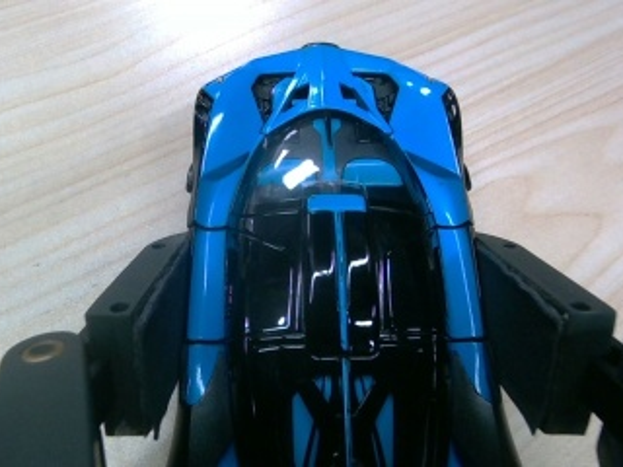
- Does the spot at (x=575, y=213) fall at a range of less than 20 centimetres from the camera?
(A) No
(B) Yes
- (B) Yes
